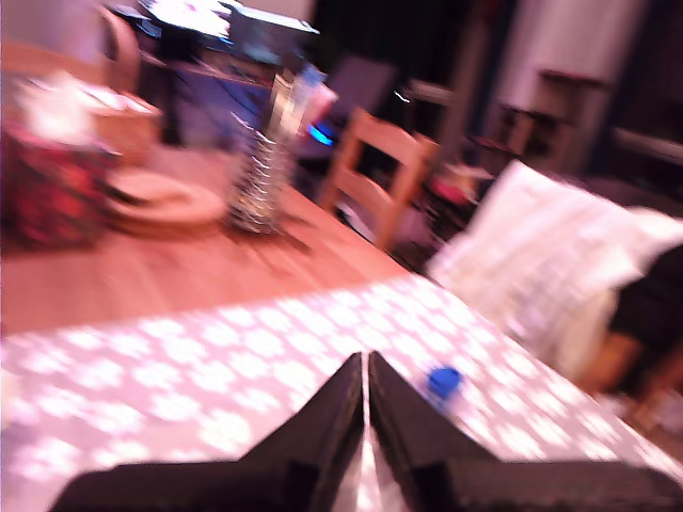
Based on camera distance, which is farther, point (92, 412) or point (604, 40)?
point (604, 40)

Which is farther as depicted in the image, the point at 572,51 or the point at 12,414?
the point at 572,51

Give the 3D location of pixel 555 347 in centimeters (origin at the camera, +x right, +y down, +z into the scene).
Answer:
(29.1, 12.0, 66.7)

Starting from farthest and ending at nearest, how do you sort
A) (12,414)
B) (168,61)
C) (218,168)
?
1. (168,61)
2. (218,168)
3. (12,414)

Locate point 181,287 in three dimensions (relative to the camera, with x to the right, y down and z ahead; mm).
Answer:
(-181, 30, 537)

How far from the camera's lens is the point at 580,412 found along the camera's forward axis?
1.565 feet

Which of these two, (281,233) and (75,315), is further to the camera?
(281,233)

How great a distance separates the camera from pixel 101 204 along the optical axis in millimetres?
576

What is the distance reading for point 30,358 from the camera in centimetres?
38.1

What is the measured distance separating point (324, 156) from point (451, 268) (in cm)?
153.7

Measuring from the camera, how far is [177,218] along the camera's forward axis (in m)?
0.654

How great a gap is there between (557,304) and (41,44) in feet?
3.688

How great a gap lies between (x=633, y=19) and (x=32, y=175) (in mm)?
3560

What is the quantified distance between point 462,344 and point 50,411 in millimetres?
402

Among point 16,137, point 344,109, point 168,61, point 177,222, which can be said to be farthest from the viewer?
point 168,61

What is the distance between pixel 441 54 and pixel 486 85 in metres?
0.479

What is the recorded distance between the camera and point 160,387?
0.383m

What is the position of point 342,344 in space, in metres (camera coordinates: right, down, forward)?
(-0.003, 0.086, 0.496)

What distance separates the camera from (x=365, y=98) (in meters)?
2.398

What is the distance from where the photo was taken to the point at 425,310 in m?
0.607

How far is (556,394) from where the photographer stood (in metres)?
0.498

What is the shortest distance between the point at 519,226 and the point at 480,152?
8.956 ft

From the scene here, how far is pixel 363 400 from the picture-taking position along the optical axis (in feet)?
0.355
